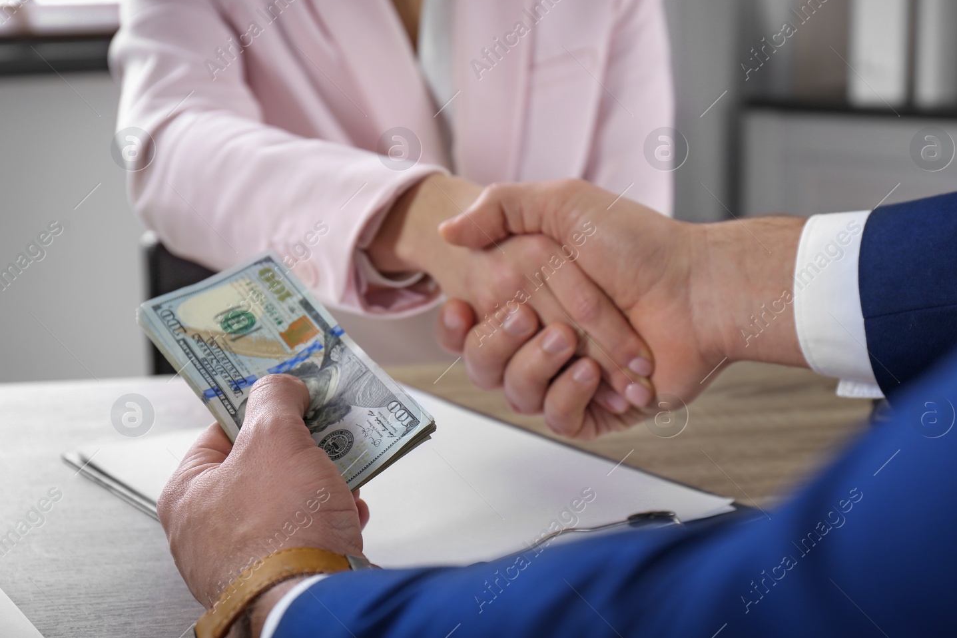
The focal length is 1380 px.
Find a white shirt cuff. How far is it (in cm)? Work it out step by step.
Position in the image: (834, 302)
Opposite edges: (824, 215), (843, 394)
Size in pixels = √((843 − 824)² + (394 − 215)²) = 180 px
Real size ≈ 8.9 cm
Depth = focal length × real size ÷ size in pixels = 1380 × 8.9 ÷ 180 = 68.2 cm
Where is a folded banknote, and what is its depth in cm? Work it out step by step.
Position in the image: (291, 344)
Opposite edges: (170, 293), (417, 444)
Size in pixels = √((417 − 170)² + (444 − 293)²) = 289 px
Real size ≈ 13.2 cm
Depth = focal length × real size ÷ size in pixels = 1380 × 13.2 ÷ 289 = 63.0 cm
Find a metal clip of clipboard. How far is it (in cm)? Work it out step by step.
Position in the image: (621, 523)
Opposite edges: (529, 545), (676, 515)
Size in pixels = √((676 − 529)² + (545 − 515)²) = 150 px
Real size ≈ 6.1 cm
Depth = focal length × real size ÷ size in pixels = 1380 × 6.1 ÷ 150 = 56.1 cm
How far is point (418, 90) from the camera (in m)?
0.956
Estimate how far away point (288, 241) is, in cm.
82.5
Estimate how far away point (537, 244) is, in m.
0.796
